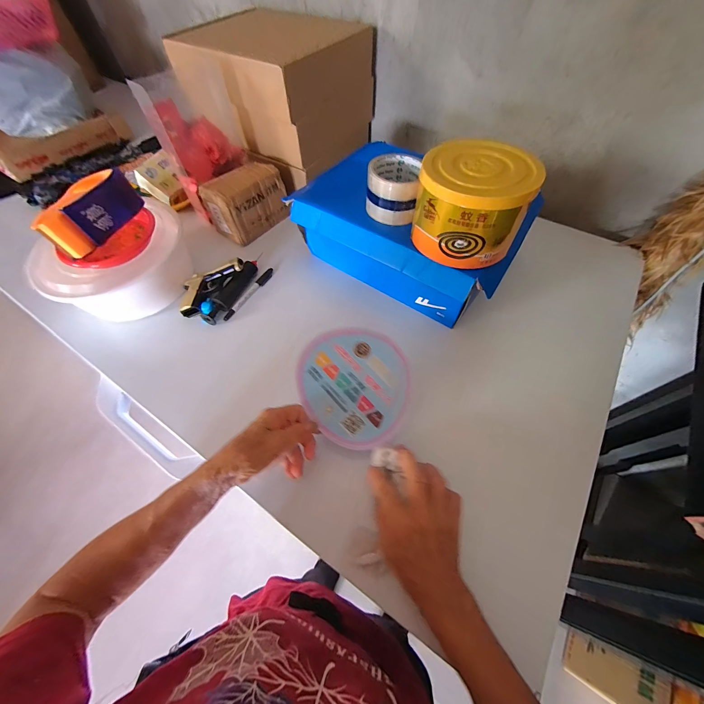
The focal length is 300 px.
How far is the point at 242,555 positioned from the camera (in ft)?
3.652

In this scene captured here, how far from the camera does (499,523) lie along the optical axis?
15.22 inches

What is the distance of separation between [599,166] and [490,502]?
0.635 m

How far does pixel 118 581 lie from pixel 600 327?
0.704 m

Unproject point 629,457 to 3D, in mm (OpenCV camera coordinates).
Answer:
(777, 297, 830)

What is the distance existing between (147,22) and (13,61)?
16.18 inches

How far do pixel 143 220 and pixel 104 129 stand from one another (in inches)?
24.52

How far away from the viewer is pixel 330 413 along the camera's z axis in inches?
14.91

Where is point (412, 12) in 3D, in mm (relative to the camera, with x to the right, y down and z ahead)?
(113, -630, 550)

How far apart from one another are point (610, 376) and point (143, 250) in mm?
750

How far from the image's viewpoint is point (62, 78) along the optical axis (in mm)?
754

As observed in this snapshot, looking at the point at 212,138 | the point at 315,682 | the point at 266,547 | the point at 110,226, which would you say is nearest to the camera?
the point at 315,682

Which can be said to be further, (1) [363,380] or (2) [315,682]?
(1) [363,380]

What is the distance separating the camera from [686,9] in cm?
40.4

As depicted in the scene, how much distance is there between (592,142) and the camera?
54.0 cm

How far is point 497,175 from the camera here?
33.9 cm

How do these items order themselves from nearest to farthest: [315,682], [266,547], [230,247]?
[315,682] → [230,247] → [266,547]

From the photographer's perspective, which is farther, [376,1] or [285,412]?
[376,1]

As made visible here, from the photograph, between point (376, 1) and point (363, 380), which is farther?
point (376, 1)

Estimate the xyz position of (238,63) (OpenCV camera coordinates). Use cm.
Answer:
(-19.6, -50.1, 51.3)

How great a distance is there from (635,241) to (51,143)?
137.7cm

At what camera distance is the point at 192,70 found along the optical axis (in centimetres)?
54.8

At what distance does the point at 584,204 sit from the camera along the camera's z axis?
0.601 metres
